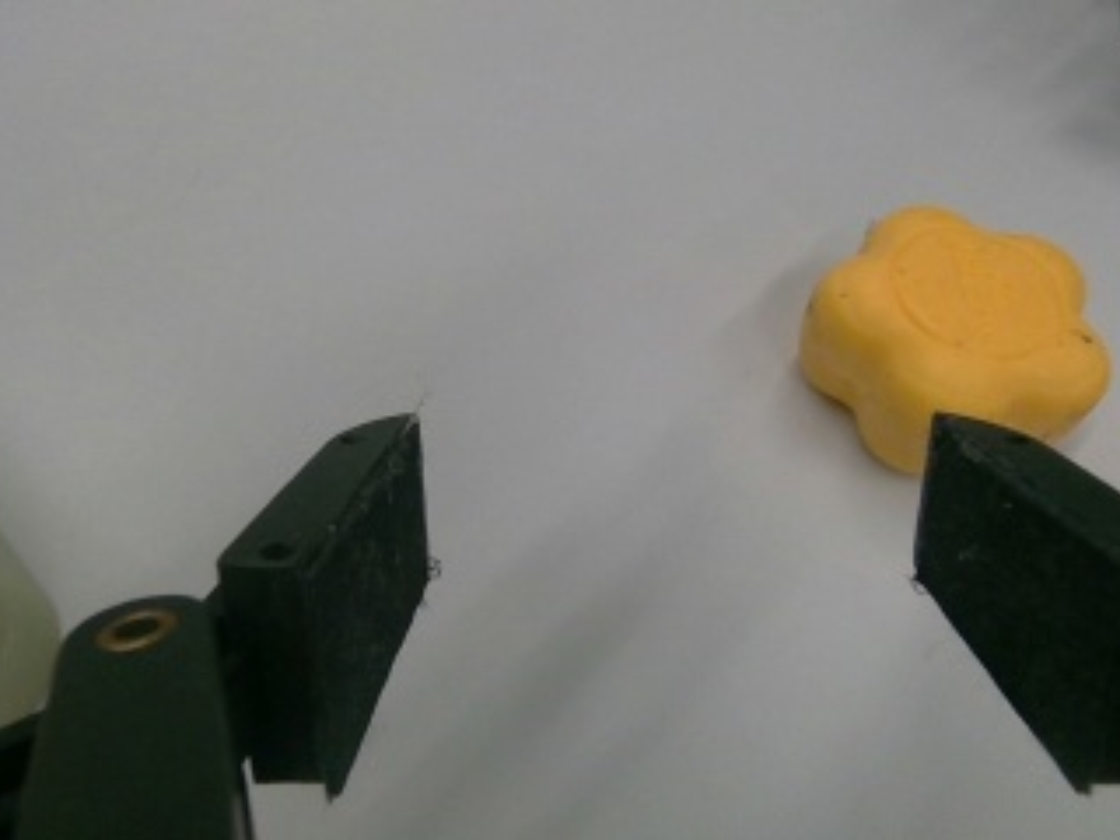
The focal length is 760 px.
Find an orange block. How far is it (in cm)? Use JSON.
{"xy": [957, 334], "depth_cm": 16.1}
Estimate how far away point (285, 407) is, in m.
0.187
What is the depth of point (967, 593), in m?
0.090
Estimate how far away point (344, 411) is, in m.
0.187
